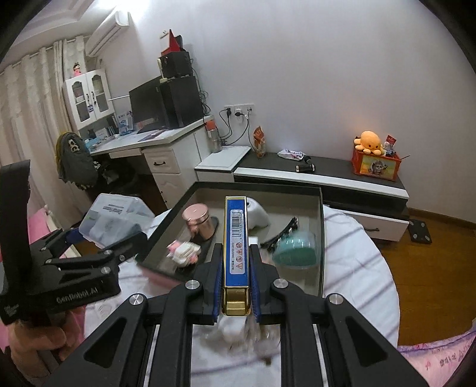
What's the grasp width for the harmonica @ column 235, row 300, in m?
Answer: 0.014 metres
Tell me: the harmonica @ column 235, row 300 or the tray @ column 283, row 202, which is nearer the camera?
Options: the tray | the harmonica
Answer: the harmonica
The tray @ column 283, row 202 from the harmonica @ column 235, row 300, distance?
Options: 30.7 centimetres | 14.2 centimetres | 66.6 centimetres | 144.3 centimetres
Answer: 30.7 centimetres
